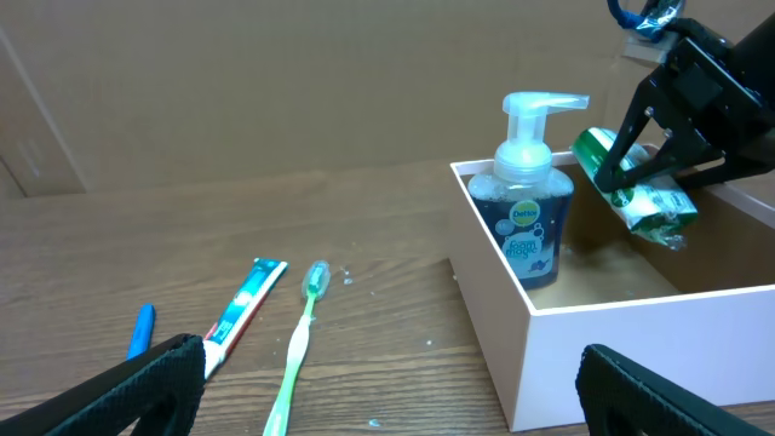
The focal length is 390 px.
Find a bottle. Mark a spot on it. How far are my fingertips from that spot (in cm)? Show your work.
Where the fingertips would meet: pixel (385, 358), depth ≈ 9.5 cm
Bottle: pixel (523, 193), depth ≈ 30.1 cm
Ahead = object depth - fingertip depth = 30.1 - 9.5 = 20.6 cm
Right of the fingertips ≈ 10.4 cm
Down from the fingertips ≈ -5.4 cm
Straight-line distance = √(ahead² + right² + down²) = √(20.6² + 10.4² + (-5.4)²) = 23.7 cm
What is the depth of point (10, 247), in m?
0.480
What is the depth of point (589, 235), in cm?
39.7
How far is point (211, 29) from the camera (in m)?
0.507
